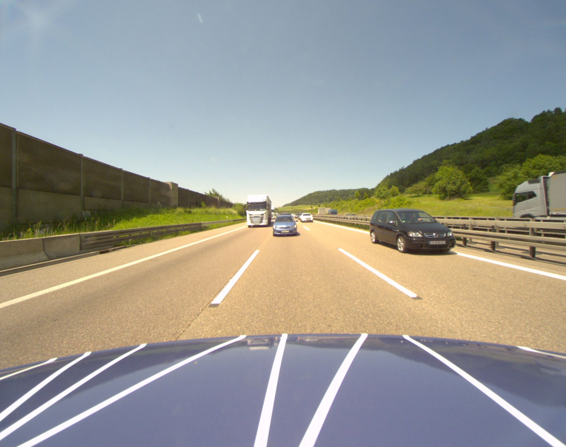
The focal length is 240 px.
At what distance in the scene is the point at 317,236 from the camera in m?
16.3

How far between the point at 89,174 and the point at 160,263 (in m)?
13.4

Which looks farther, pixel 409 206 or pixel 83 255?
pixel 409 206

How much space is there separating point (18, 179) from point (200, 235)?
413 inches

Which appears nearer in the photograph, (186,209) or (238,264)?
(238,264)

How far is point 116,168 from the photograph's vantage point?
20.1m

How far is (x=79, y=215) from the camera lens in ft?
52.2

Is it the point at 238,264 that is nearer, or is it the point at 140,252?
the point at 238,264

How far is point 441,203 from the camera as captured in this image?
5007cm

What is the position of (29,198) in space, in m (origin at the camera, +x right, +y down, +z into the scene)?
(-12.84, -1.26, 12.05)

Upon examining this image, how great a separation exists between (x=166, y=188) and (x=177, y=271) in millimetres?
26299

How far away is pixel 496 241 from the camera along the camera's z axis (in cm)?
794

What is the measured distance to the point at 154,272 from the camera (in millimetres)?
7231

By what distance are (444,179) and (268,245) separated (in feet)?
264

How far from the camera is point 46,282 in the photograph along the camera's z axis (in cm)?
647

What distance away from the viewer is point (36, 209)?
41.1 ft

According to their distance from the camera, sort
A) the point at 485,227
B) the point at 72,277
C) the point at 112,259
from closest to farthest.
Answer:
the point at 72,277
the point at 485,227
the point at 112,259

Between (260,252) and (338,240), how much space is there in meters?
5.35

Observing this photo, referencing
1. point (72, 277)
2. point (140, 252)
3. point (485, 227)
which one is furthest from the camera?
point (140, 252)

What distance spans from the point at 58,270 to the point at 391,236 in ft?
38.5

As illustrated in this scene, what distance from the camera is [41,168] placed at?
504 inches

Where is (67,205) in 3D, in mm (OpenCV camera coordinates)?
(-13439, -1144, 14830)

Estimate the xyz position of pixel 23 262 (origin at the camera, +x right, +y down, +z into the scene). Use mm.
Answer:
(-8275, 1221, 7640)
